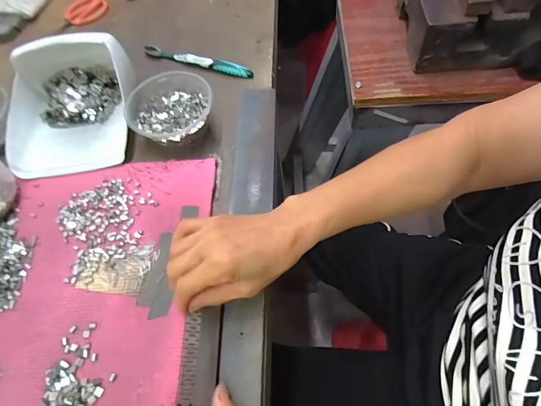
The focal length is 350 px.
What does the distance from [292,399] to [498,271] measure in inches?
16.03

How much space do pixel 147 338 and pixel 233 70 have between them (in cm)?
37.2

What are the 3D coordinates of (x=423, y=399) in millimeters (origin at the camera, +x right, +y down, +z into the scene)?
(165, 212, 374)

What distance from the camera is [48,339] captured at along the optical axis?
13.21 inches

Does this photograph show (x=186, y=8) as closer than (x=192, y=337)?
No

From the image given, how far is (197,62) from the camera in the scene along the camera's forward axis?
52.0 centimetres

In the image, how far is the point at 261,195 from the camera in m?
0.402

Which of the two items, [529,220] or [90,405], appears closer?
[529,220]

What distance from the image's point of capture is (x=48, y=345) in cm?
33.2

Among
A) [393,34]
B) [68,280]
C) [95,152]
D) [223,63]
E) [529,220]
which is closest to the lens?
[529,220]

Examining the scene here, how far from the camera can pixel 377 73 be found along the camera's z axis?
53.6 cm

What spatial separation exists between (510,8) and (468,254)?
33.1 cm

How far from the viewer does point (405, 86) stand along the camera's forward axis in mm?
515

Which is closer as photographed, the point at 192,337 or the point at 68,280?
the point at 192,337

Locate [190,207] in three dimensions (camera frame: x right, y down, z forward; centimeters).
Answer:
(-9.0, 0.5, 39.1)

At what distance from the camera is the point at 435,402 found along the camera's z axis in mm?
359

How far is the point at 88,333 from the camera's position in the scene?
334mm

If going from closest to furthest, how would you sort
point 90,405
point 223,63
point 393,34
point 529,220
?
point 529,220
point 90,405
point 223,63
point 393,34

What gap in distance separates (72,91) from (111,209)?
199mm

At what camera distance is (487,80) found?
50.7 centimetres

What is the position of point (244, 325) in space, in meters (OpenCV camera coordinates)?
(-0.025, 0.119, 0.337)

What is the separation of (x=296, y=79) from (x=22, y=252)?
4.555 ft

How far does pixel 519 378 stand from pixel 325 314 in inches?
32.37
